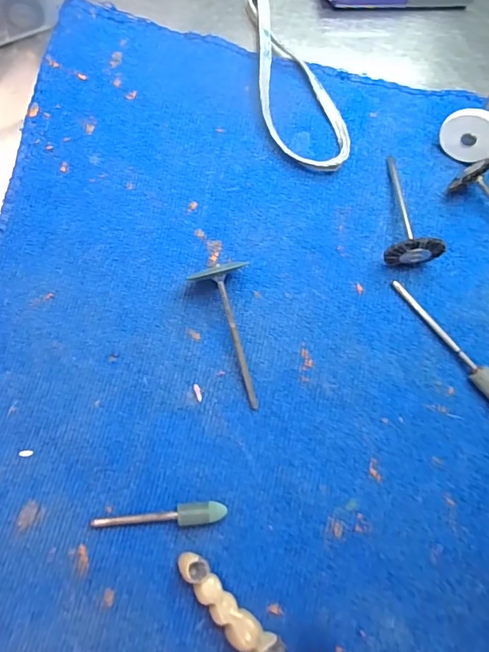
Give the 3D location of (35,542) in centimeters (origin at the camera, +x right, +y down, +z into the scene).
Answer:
(-6.4, 6.5, 15.2)

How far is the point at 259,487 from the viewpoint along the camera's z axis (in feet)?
0.534

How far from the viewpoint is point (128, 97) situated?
0.174 metres

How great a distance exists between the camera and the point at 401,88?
187 millimetres

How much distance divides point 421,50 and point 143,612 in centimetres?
22.4

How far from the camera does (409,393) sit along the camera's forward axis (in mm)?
171

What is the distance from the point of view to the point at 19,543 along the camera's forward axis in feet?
0.496

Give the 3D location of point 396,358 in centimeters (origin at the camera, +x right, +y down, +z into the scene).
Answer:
(4.9, 0.9, 17.2)

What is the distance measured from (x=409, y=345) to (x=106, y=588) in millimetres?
122

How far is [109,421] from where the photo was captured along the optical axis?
0.526 feet

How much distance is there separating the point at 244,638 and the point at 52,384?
3.59 inches

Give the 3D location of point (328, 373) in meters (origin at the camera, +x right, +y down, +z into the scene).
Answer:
(0.027, 0.014, 0.169)

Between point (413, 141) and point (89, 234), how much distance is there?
12.6 cm

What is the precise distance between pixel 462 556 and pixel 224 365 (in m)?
0.089

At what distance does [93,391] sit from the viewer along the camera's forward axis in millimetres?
161

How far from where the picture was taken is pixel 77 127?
17.1 centimetres

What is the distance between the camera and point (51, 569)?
0.152 metres

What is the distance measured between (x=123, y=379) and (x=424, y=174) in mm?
131
